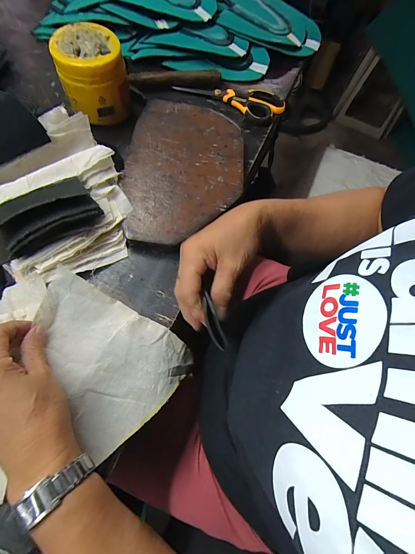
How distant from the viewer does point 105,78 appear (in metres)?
0.379

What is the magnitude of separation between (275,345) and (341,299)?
0.251ft

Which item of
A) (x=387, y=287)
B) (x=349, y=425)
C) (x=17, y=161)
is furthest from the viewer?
(x=17, y=161)

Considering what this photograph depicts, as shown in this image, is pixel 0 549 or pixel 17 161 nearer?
pixel 0 549

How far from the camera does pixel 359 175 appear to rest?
0.753 meters

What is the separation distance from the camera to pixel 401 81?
1.269 meters

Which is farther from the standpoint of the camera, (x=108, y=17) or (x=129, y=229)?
(x=108, y=17)

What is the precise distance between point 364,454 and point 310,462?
0.032 m

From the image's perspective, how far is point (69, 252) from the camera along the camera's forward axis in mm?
320

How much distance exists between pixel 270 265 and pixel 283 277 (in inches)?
1.60

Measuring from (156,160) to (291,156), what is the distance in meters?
1.377

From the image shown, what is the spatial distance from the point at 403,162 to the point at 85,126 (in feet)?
5.734

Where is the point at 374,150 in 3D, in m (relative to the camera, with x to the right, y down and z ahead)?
(0.937, -0.709, 1.516)

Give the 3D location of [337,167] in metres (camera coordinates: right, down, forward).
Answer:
(0.363, -0.306, 0.756)

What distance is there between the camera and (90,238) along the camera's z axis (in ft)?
1.080

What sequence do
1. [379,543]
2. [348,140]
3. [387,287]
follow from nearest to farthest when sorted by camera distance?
[379,543], [387,287], [348,140]

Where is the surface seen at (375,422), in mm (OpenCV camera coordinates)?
(96, 83, 154)

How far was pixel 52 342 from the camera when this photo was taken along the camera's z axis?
0.949ft

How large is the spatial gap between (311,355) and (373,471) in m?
0.083

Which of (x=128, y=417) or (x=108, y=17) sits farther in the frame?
(x=108, y=17)

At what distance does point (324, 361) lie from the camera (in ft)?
0.668

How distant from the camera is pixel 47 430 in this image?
0.215 m

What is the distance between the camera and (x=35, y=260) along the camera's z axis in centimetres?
30.9
